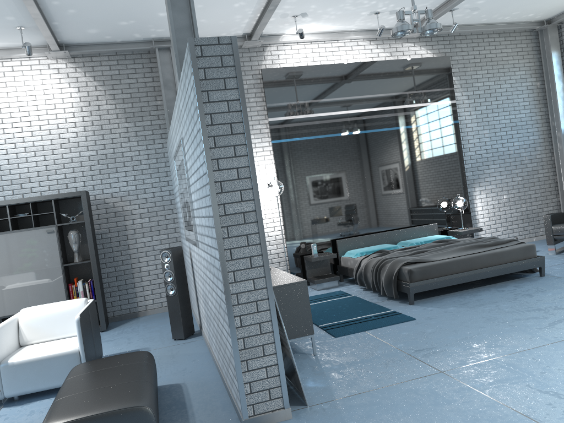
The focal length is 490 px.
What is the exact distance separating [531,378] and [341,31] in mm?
6176

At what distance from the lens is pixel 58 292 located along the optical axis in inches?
253

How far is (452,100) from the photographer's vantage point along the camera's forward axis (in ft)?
27.9

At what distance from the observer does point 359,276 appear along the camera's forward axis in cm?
679

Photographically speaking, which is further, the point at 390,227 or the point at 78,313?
the point at 390,227

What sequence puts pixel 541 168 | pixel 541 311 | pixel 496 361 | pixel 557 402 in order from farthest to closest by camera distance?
1. pixel 541 168
2. pixel 541 311
3. pixel 496 361
4. pixel 557 402

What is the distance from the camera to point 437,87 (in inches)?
333

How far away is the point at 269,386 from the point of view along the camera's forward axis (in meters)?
3.15

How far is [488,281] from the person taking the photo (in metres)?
6.31

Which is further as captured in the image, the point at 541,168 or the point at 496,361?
the point at 541,168

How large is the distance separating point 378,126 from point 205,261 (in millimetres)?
4974

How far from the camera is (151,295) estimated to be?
24.0ft

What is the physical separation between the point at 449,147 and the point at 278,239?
11.2 ft

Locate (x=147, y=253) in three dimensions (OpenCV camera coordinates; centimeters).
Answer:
(-201, 63, 730)

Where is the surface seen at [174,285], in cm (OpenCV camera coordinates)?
(-122, 84, 552)

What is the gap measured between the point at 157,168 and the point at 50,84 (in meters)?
1.89

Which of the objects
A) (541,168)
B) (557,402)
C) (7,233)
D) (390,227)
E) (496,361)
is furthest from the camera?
(541,168)

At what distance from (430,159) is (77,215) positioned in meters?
5.70

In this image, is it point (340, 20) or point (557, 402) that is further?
point (340, 20)

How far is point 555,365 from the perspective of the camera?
3.41 m

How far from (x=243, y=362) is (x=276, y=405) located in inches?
14.4

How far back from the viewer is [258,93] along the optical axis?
7.78 m

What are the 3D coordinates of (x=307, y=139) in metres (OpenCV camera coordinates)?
(0.40, -1.15, 7.82)
